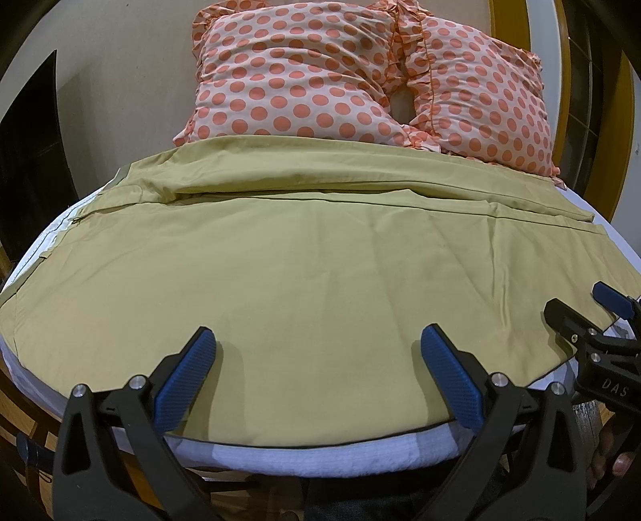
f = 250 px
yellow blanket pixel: column 321, row 288
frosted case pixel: not in frame
